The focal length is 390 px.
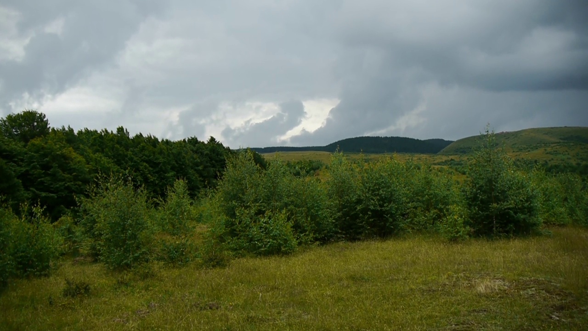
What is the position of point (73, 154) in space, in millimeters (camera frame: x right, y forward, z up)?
(-23713, 41406, 1160)

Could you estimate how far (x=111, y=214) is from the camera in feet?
48.9

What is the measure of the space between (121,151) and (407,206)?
4673 cm

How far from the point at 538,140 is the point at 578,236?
6371 cm

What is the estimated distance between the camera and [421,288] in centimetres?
1014

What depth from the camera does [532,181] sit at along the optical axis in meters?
23.7

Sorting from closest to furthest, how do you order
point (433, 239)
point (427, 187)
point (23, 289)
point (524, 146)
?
point (23, 289) → point (433, 239) → point (427, 187) → point (524, 146)

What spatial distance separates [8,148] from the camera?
37.2 metres

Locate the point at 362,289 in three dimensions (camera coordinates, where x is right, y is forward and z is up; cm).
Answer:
(185, 1041, -334)

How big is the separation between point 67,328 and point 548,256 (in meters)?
14.3

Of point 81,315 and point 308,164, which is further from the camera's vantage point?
point 308,164

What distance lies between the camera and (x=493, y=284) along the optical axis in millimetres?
9828

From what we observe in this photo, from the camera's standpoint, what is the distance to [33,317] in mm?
9250

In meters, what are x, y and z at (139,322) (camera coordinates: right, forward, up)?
(-3.39, 8.47, -3.46)

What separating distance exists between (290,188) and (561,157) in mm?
15290

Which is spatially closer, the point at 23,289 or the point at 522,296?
the point at 522,296

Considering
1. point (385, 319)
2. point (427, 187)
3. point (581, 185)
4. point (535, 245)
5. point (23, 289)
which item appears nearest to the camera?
point (385, 319)

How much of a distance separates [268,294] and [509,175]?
14.5 m

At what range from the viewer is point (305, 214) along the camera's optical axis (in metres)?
21.4

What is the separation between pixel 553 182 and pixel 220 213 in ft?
85.3

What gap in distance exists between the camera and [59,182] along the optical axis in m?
37.7

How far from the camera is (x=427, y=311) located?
834 cm

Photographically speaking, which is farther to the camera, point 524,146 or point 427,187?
point 524,146
